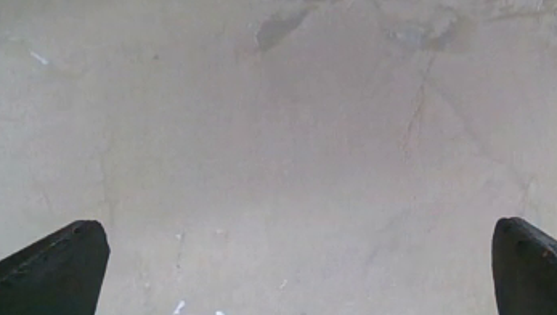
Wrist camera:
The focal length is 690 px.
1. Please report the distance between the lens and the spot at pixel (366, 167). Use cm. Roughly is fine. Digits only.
38
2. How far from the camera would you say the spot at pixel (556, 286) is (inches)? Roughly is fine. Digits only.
4
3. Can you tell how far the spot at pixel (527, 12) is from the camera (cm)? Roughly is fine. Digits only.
41
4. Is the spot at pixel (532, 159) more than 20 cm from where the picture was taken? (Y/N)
Y.
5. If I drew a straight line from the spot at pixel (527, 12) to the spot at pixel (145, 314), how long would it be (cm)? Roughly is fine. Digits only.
28
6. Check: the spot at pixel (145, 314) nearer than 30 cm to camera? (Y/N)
N.
